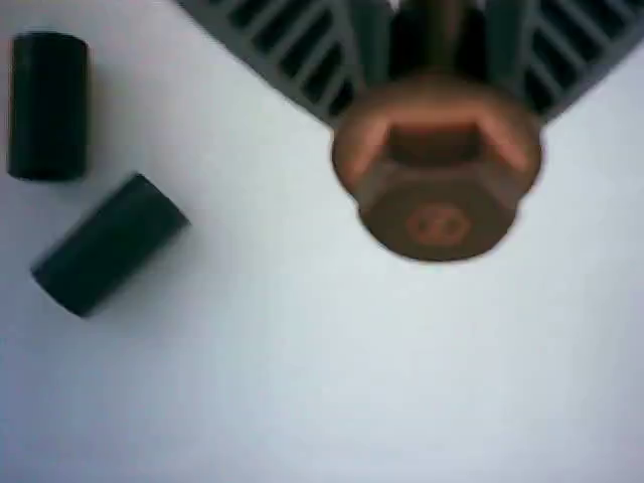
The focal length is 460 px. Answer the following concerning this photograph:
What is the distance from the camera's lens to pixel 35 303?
24.8cm

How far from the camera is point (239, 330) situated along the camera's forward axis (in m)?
0.25

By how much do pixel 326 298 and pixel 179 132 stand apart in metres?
0.12

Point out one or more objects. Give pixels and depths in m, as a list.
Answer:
- copper bolt (437,177): 0.065 m

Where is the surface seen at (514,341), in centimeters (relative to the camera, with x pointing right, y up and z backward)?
(11.4, -5.9, -25.7)

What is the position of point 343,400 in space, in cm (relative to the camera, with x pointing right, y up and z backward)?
(1.9, -9.5, -26.4)

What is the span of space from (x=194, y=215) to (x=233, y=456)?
0.470 feet

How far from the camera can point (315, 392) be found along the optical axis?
0.861ft

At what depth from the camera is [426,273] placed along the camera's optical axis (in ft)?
0.81

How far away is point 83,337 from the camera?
0.25 meters

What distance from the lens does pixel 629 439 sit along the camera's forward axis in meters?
0.27

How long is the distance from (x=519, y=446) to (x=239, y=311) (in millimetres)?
184

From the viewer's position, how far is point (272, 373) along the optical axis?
260mm

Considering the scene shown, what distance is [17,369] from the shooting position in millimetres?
255

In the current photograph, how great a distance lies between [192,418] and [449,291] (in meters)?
0.16
